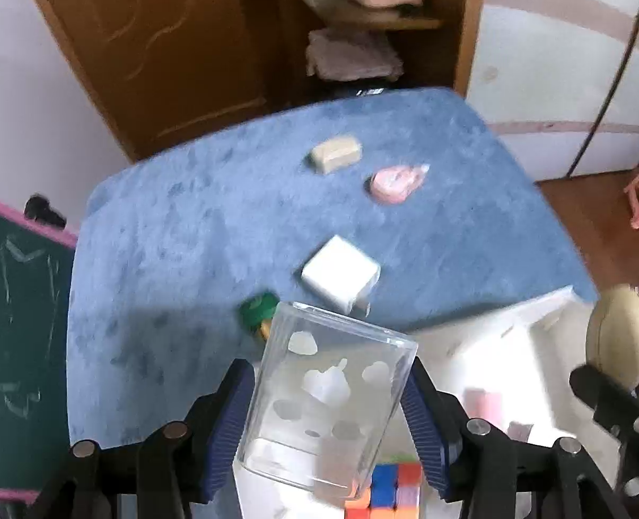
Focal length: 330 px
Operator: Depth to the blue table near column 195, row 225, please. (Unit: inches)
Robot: 15.3 inches
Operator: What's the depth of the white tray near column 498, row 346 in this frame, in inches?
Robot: 10.8 inches
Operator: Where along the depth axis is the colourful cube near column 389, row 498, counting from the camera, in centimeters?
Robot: 18.1 centimeters
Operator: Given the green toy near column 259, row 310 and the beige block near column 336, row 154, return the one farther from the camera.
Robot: the beige block
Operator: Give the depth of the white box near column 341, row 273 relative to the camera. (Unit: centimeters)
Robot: 30.2 centimeters
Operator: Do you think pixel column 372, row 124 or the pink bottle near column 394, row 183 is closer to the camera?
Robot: the pink bottle near column 394, row 183
